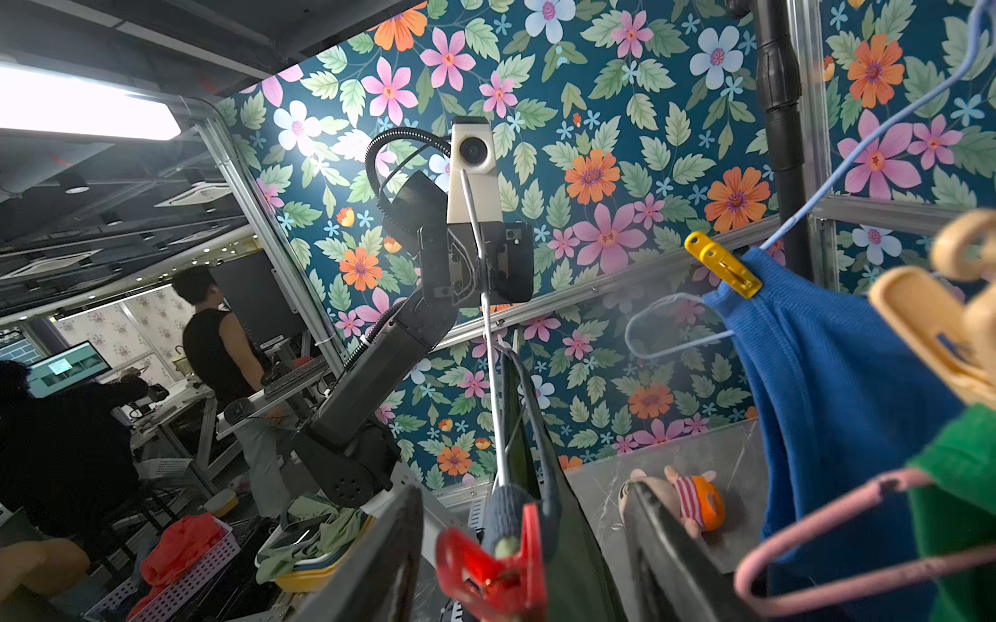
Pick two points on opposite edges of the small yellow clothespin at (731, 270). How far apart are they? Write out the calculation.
Real size: about 5.7 cm
Endpoints: (689, 235), (757, 292)
Size in pixels = sqrt((757 - 689)^2 + (292 - 235)^2) = 89 px
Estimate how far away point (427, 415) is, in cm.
86.3
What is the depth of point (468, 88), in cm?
63.1
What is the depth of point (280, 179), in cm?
69.2
